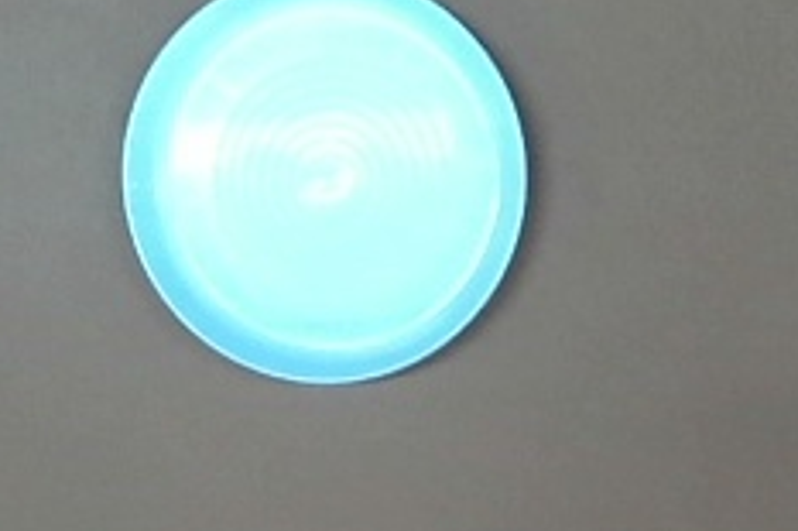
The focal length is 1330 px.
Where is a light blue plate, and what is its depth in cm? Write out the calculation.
Position in the image: (327, 169)
Endpoints: (121, 174), (529, 174)
Apparent size = 529 − 121 = 408 px
Real size ≈ 18.7 cm
Distance = focal length × real size ÷ apparent size = 1330 × 18.7 ÷ 408 = 61.0 cm
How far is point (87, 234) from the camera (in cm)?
63.1
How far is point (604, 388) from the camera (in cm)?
62.4
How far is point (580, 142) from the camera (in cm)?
60.8
